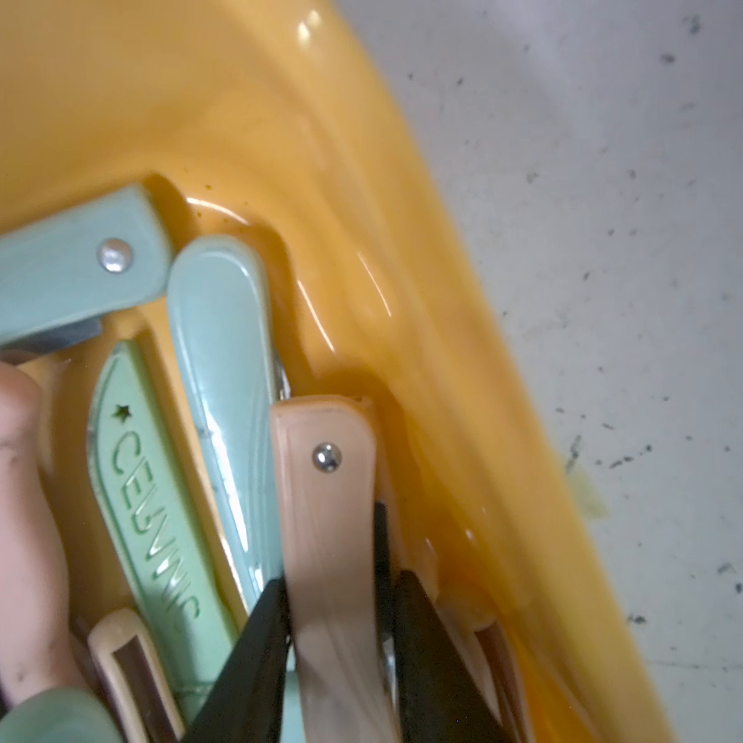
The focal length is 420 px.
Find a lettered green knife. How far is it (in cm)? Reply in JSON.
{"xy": [153, 509], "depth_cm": 9.9}
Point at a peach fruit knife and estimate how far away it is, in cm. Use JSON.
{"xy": [326, 503], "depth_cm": 8.5}
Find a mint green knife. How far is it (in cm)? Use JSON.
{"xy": [221, 385], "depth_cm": 9.0}
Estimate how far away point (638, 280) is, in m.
0.097
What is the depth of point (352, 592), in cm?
8.5
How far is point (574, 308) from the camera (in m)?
0.098
